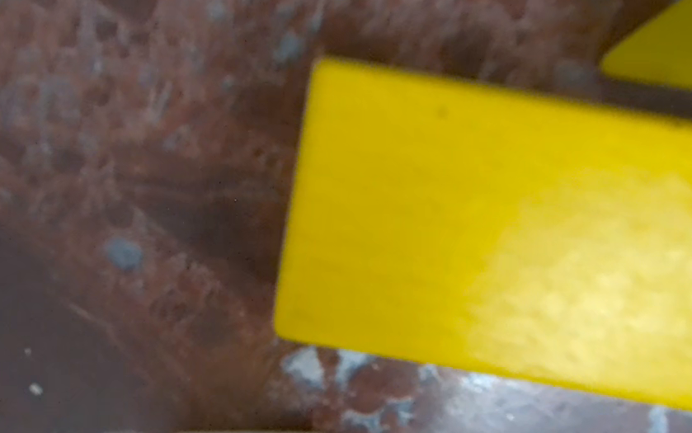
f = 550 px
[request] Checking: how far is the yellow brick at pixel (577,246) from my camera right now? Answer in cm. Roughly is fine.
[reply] Approx. 6cm
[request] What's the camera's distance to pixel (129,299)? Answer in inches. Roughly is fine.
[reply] Approx. 3in
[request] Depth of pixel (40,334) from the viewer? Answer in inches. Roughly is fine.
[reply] Approx. 3in
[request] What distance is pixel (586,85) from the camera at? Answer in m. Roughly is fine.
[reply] Approx. 0.07m
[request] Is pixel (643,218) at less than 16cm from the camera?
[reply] Yes
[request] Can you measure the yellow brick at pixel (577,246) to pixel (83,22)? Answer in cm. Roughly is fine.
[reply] Approx. 6cm
